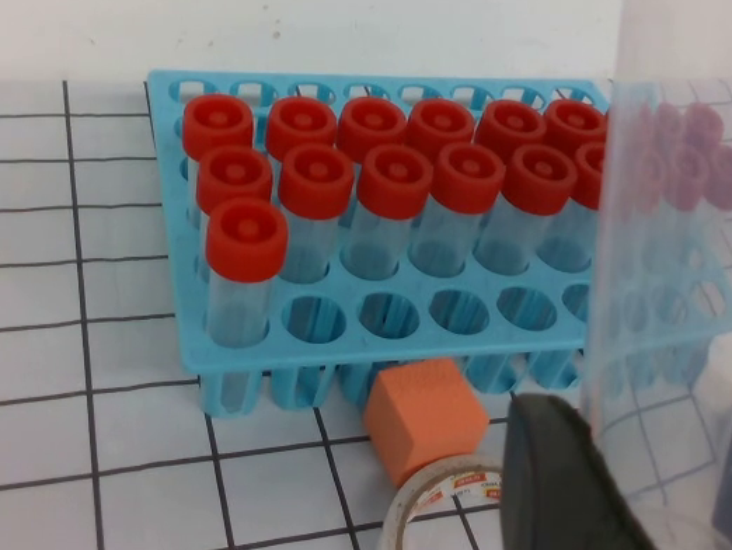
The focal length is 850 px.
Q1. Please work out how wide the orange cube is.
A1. Around 48 millimeters across.

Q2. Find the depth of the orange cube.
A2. 341 millimeters from the camera.

